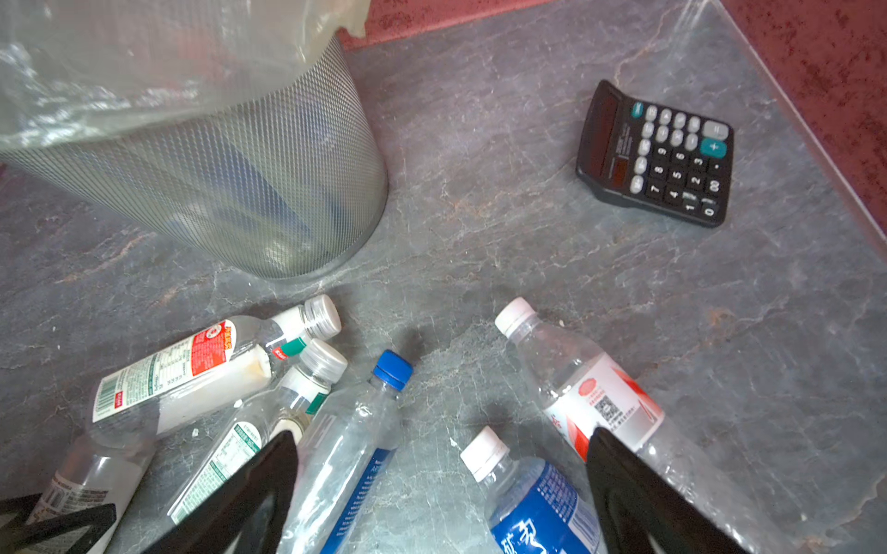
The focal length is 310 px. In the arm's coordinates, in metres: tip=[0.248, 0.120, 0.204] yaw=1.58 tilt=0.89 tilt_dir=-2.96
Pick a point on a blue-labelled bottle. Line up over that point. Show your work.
Blue-labelled bottle: pixel (532, 508)
Where the gripper would land: (481, 424)
Error right in the image ≈ 0.033 m
Error up in the image ≈ -0.043 m
Image right, in the arm's axes = (cos(yaw), sin(yaw)) = (cos(1.58), sin(1.58)) = (-0.009, 1.000)
Image up, in the arm's axes = (-sin(yaw), cos(yaw)) = (-1.000, -0.009)
Move = error right · image right + error up · image up = 0.033 · (-0.009, 1.000) + (-0.043) · (-1.000, -0.009) = (0.043, 0.033) m
New position = tip + move = (0.248, 0.120) + (0.043, 0.033) = (0.291, 0.153) m
Distance to move = √(0.043² + 0.033²) = 0.054 m
Lined up already (within 0.02 m)? 0.054 ≥ 0.02, so no
